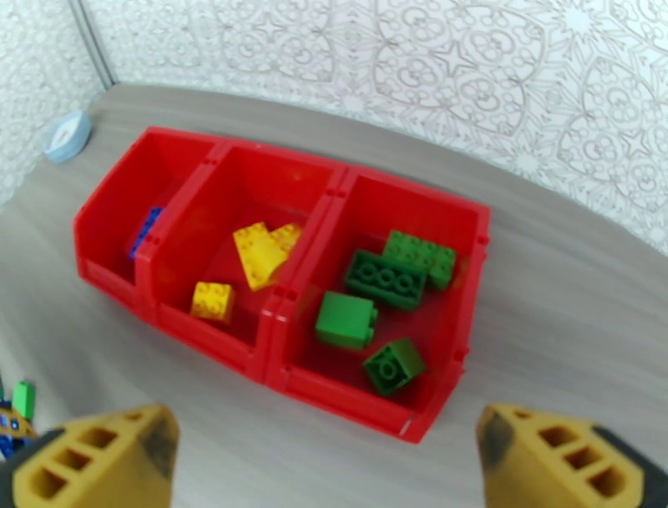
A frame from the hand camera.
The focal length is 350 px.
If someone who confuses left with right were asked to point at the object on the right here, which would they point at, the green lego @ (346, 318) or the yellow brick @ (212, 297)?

the yellow brick

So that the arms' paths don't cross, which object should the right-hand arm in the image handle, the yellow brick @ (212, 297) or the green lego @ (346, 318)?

the green lego

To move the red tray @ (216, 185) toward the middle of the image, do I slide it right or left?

right

